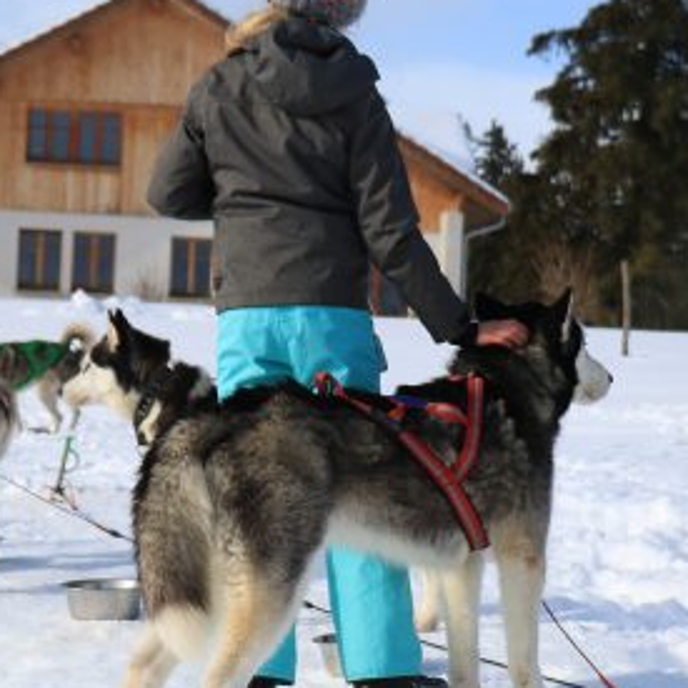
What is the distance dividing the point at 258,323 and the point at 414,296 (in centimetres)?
45

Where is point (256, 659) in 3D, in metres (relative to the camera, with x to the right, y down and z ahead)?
(-0.22, 0.78, 3.82)

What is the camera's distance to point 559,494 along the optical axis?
377 inches

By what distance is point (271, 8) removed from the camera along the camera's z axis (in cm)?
437

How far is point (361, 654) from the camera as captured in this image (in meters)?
4.49

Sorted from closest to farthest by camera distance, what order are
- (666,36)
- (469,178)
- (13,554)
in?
(13,554)
(469,178)
(666,36)

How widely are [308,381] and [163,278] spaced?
28.5m

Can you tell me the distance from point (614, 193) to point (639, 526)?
3179cm

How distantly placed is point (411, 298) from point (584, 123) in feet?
117

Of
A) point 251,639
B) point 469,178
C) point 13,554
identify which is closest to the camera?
point 251,639

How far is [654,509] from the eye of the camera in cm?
871

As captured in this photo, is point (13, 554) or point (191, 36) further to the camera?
point (191, 36)

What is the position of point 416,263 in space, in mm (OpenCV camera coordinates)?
(200, -219, 4265)

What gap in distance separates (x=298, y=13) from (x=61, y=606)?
2790 mm

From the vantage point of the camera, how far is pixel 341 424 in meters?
4.00

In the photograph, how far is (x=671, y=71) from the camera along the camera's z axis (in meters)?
39.1

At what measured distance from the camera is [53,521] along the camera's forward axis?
8431mm

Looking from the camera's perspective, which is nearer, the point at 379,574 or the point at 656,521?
the point at 379,574

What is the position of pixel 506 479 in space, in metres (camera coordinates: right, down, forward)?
(0.46, 0.38, 4.35)

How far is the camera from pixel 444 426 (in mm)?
4227

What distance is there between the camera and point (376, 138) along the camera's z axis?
428 cm

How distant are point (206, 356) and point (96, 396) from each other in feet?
36.1

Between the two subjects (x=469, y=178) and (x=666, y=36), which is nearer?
(x=469, y=178)
